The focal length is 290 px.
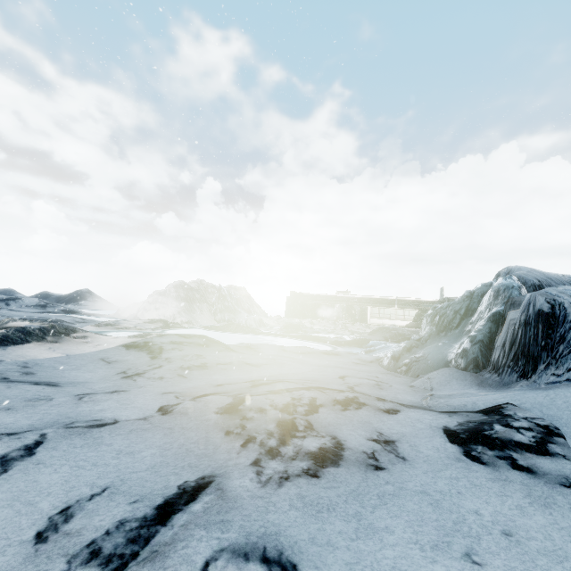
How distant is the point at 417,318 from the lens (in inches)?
1678

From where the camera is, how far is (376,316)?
4469 cm

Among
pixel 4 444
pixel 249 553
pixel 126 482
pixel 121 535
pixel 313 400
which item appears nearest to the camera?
pixel 249 553

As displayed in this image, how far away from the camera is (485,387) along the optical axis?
8.25 meters

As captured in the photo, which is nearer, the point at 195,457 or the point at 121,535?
the point at 121,535

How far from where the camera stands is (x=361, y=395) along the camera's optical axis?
6.35 m

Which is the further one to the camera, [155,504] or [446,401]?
[446,401]

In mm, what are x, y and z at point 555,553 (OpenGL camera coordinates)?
(2493, -2476, -2637)

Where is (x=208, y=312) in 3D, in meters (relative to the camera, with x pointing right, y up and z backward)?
(-9.99, -3.52, -36.97)

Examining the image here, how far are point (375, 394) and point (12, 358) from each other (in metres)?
11.0

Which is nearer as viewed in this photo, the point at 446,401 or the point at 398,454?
the point at 398,454

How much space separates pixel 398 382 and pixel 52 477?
31.1ft

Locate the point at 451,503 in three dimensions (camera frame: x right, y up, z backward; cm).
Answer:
(190, -250, -327)

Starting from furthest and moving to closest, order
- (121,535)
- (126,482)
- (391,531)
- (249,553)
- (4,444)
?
(4,444) → (126,482) → (391,531) → (121,535) → (249,553)

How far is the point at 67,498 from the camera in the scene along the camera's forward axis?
3051 mm

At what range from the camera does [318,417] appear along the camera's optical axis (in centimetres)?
507

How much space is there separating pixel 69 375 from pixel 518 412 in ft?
36.3

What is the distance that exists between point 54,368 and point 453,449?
1053cm

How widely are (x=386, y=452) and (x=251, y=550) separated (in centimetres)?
253

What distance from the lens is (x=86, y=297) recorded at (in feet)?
177

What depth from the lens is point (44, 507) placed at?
115 inches

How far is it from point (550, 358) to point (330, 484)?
23.0 feet

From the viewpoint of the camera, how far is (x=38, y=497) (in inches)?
121
